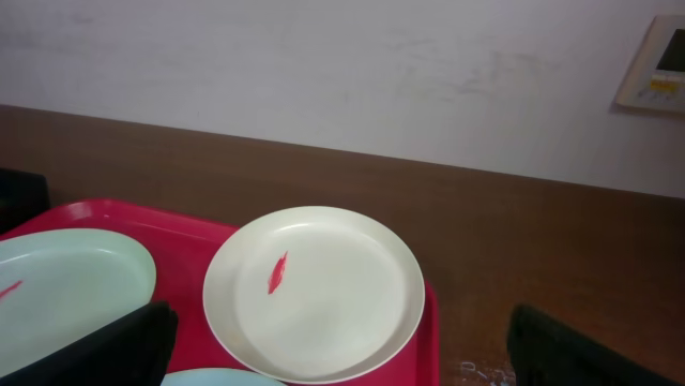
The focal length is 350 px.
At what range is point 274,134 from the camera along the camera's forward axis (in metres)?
0.639

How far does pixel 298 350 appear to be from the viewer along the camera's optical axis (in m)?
0.265

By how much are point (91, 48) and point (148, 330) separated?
715mm

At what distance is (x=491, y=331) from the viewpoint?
0.309 metres

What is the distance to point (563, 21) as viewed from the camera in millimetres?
490

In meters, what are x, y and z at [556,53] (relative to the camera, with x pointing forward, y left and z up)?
(0.509, -0.321, 0.205)

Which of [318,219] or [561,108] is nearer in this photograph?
[318,219]

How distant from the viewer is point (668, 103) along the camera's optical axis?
0.514 m

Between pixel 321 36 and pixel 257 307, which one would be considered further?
pixel 321 36

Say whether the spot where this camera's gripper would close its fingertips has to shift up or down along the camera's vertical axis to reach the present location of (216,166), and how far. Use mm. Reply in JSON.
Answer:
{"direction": "up", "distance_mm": 74}

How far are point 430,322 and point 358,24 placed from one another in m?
0.441

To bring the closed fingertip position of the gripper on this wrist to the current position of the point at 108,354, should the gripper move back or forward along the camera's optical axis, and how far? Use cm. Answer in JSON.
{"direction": "back", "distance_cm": 2.6}

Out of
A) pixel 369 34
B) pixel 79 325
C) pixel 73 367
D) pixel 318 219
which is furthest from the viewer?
pixel 369 34

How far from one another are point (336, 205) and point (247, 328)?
22.8 cm

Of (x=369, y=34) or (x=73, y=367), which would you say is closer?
(x=73, y=367)

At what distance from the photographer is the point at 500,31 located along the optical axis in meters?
0.508

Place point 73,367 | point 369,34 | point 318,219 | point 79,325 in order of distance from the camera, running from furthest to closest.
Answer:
point 369,34, point 318,219, point 79,325, point 73,367

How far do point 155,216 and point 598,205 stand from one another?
0.629 meters

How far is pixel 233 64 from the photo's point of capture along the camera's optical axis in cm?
58.7

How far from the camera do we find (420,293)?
30.1 centimetres

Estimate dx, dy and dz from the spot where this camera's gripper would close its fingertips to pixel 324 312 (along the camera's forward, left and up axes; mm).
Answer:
(202, 12, -68)

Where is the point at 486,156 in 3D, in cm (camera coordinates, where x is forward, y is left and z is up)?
(60.3, -25.6, 6.2)

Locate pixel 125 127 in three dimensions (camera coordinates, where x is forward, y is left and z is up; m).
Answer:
(0.645, 0.400, 0.121)

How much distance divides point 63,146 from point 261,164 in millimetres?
319

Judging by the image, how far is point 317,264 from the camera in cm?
33.9

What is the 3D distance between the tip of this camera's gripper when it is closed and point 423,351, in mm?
209

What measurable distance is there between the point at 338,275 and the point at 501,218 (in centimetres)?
27.2
